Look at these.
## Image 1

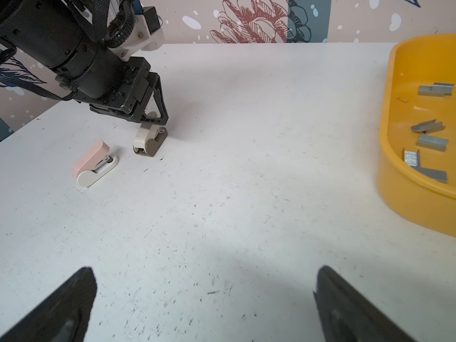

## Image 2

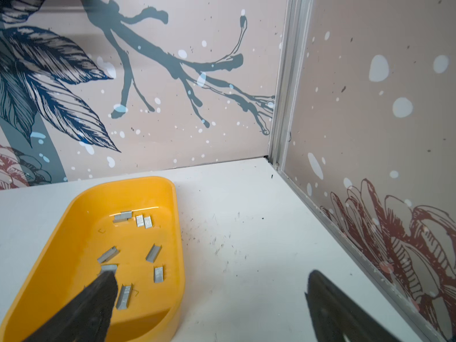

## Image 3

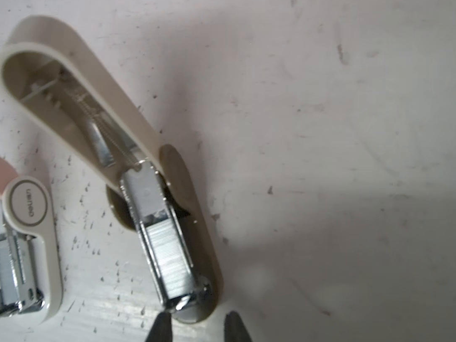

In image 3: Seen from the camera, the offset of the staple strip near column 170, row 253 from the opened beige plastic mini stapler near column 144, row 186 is 1.0 centimeters right, 2.4 centimeters down and 0.0 centimeters back.
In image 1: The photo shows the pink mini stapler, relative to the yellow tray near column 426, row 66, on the left.
